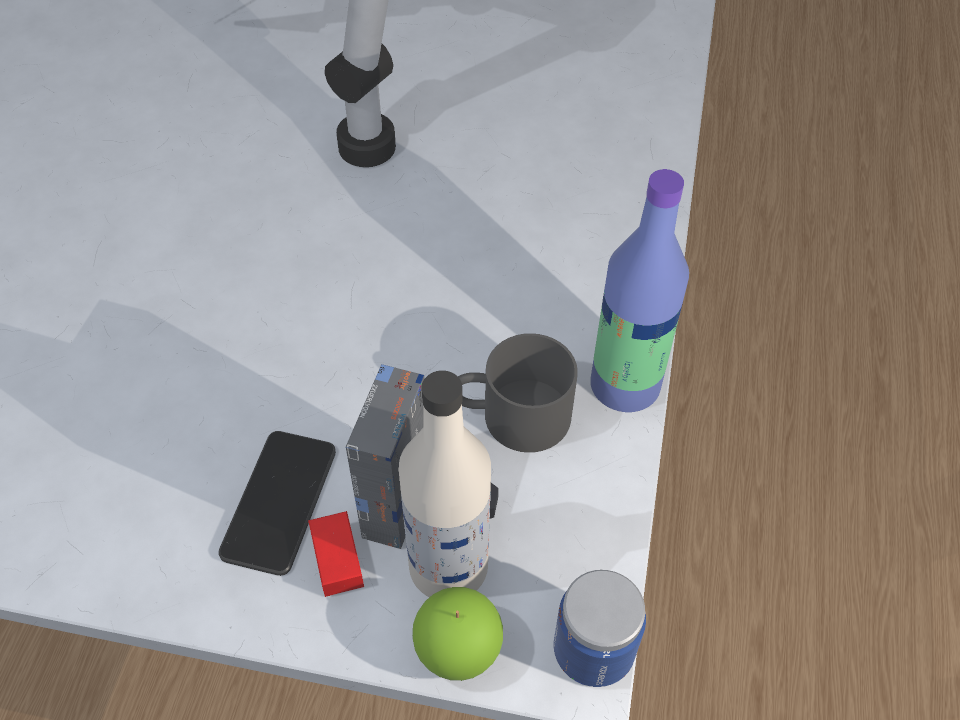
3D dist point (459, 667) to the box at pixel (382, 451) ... 0.20 meters
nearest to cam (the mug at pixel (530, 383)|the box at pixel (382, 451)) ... the box
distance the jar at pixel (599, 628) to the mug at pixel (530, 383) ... 0.33 meters
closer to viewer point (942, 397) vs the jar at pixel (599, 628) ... the jar at pixel (599, 628)
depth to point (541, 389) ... 1.16 meters
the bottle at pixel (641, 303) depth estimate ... 1.00 meters
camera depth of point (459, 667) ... 0.93 meters
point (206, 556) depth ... 1.05 meters
